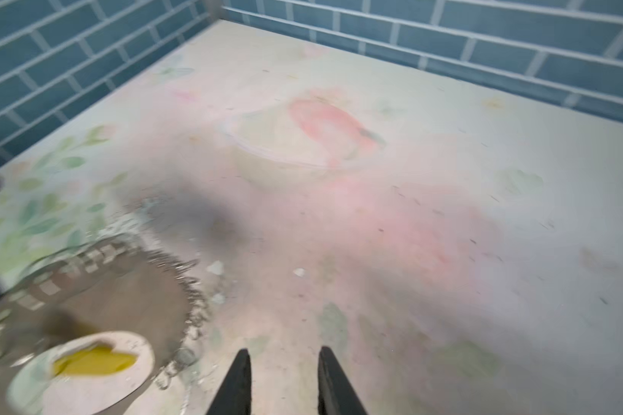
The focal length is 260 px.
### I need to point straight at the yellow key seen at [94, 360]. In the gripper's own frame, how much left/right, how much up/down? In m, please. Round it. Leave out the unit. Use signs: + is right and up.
-0.19, -0.16

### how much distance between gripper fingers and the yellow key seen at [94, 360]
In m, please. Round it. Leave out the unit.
0.28

